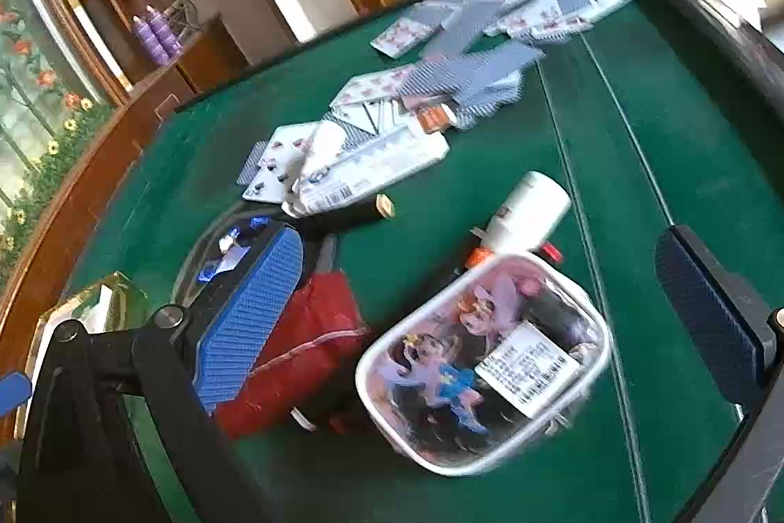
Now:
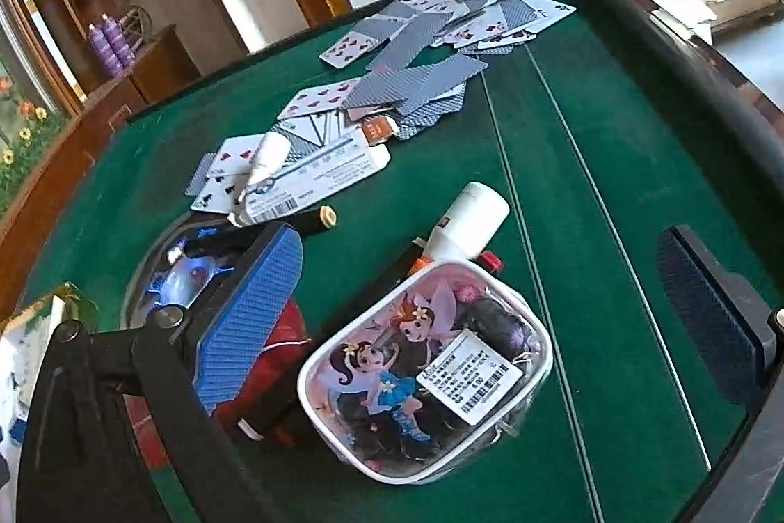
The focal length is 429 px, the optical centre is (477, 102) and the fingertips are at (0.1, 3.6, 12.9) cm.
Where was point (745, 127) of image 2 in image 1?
out of view
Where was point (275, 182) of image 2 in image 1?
[329, 171]
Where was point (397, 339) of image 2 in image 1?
[457, 331]
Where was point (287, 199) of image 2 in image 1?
[342, 188]
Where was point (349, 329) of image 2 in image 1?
[409, 320]
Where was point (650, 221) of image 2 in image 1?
[708, 214]
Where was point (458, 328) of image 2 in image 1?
[517, 320]
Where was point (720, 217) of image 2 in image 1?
[774, 209]
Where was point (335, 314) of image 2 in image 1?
[393, 305]
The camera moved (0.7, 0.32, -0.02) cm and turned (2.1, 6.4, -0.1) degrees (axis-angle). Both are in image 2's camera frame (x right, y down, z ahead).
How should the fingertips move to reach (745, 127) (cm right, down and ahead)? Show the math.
Match in image 1: out of view, so can't triangulate
Depth by eye ≈ 21.8 cm
Right of the camera ≈ 15.9 cm
Down from the camera ≈ 1.5 cm
Offset = (right, down, depth) - fingertips = (15.9, 1.5, 21.8) - (0.1, 3.6, 12.9) = (15.8, -2.1, 8.9) cm
Between the fingers? no
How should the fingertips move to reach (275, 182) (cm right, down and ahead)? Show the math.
Match in image 1: (329, 171)
Lens distortion: too large to triangulate
Depth by eye ≈ 29.9 cm
Right of the camera ≈ -15.5 cm
Down from the camera ≈ 6.2 cm
Offset = (right, down, depth) - fingertips = (-15.5, 6.2, 29.9) - (0.1, 3.6, 12.9) = (-15.6, 2.6, 17.0) cm
Between the fingers? no
